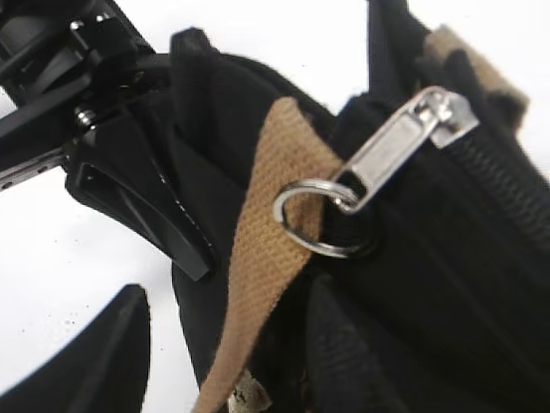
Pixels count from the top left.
Query: From the hand camera, give the tan strap at x=262, y=250's vertical offset from the gripper centerline. Answer in centimetres. Leave out the unit. Count up as positive.
Result: 0.3
Query: how far do the fingers have to go forward to get to the tan strap at x=262, y=250
Answer in centimetres. Leave out the unit.
Result: 3.3
Query: The tan strap at x=262, y=250, left or right of the fingertips, and how much, in centimetres? Leave out the unit. Use signs: + is left.
Result: -1.1
